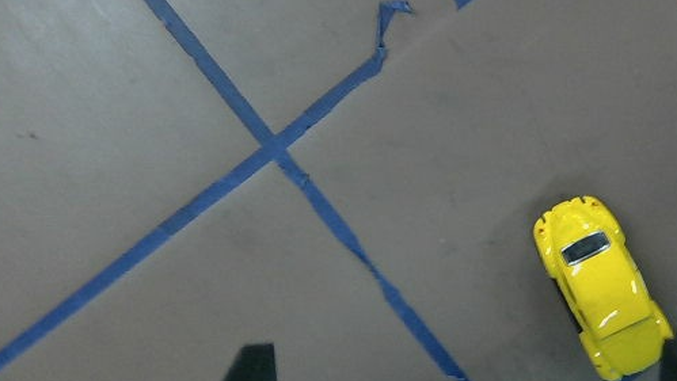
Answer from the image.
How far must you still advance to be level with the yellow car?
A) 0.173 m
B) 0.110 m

A

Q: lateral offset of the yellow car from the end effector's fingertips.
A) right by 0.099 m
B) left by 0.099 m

A

